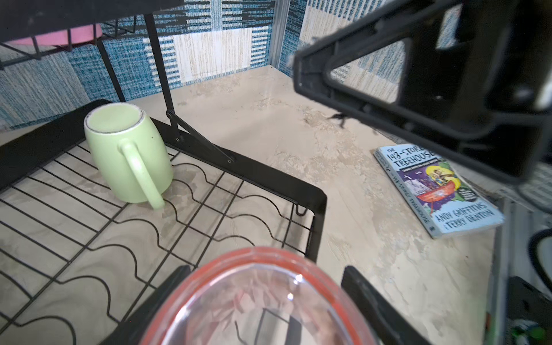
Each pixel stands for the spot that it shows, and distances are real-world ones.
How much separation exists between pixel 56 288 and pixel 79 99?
376mm

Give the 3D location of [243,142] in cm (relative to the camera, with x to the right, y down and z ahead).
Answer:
(-5.1, -5.1, 41.7)

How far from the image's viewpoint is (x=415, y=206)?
14.46 inches

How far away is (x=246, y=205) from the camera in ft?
0.99

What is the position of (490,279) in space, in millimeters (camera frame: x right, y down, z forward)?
(354, 166, 305)

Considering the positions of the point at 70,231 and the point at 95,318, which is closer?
the point at 95,318

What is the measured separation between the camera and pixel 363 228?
328 mm

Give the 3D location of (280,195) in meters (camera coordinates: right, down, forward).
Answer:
(0.022, 0.043, 0.314)

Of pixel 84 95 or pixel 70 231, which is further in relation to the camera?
pixel 84 95

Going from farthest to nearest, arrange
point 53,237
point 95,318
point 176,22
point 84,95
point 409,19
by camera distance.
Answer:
point 176,22 > point 84,95 > point 53,237 > point 95,318 > point 409,19

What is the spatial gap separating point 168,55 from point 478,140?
59.0cm

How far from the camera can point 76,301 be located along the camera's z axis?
0.649 ft

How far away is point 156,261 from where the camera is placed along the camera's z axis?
236 millimetres

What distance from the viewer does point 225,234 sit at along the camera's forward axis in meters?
0.27

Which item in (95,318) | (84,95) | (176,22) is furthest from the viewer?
(176,22)

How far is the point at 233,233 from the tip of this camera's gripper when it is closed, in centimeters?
18.8

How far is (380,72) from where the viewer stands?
0.51 meters

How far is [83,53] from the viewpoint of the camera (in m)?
0.38

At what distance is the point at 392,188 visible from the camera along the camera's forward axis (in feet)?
1.31

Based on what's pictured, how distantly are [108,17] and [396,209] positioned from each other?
1.495 feet

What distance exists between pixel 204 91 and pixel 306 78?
505mm

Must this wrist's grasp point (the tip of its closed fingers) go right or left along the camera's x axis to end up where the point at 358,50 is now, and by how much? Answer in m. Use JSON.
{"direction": "right", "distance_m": 0.035}

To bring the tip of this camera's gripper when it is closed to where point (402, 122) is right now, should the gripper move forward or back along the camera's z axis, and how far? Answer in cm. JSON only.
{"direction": "back", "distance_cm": 2.2}

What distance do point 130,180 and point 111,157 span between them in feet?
0.11

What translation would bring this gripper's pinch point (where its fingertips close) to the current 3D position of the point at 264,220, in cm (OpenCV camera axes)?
(-0.3, 2.5, 19.8)

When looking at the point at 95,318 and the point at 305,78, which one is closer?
the point at 305,78
